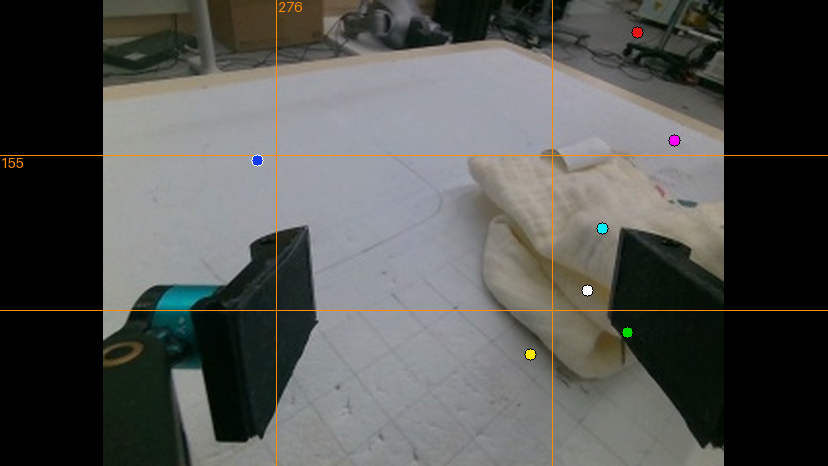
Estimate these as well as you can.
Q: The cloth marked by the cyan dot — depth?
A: Approximately 17.4 cm
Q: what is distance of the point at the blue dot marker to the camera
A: Approximately 27.8 cm
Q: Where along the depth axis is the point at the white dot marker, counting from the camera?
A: Approximately 18.2 cm
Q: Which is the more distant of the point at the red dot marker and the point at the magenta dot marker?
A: The point at the red dot marker
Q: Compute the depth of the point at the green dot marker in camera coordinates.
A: Approximately 9.4 cm
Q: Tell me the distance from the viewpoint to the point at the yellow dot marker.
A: Approximately 18.9 cm
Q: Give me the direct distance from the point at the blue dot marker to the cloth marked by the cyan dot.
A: Approximately 21.4 cm
